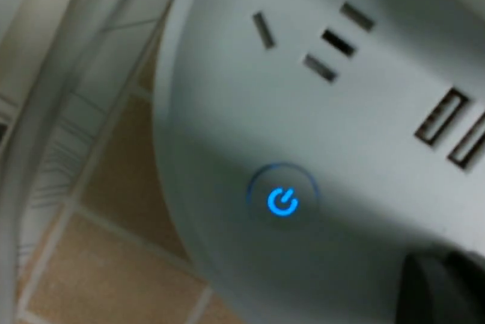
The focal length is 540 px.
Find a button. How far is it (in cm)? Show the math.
Position in the image: (282, 195)
Edge pixels: (246, 195), (318, 195)
Apparent size = 318 - 246 = 72 px
Real size ~ 1.6 cm
Distance = focal length * real size / apparent size = 540 * 1.6 / 72 = 12.0 cm
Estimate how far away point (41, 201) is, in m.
0.156
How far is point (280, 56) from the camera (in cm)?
11.5
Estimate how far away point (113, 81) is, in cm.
14.7
